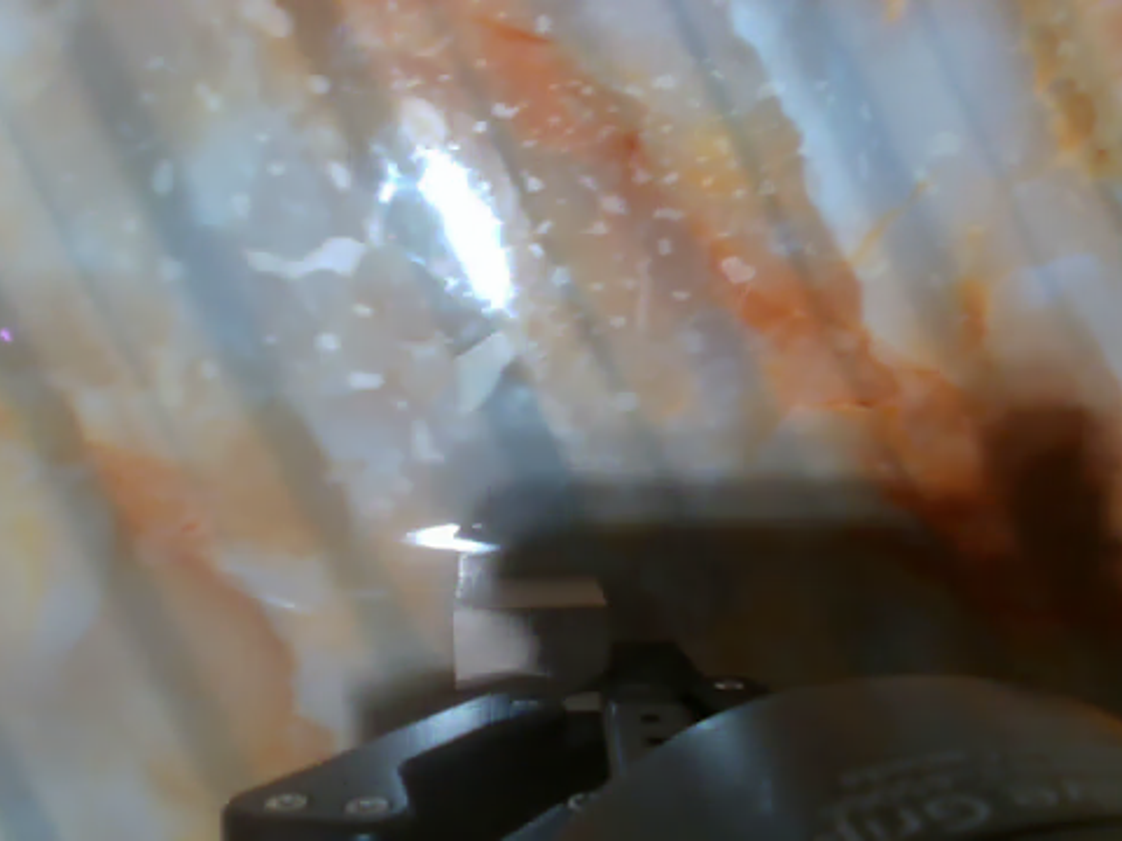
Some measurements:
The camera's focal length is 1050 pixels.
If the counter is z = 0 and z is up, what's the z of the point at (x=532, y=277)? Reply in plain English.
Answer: Relative to the counter, the height of the point at (x=532, y=277) is 0.0 cm.
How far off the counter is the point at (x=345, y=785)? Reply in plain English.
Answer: Measured up from the counter, the point at (x=345, y=785) is at 10.7 cm.
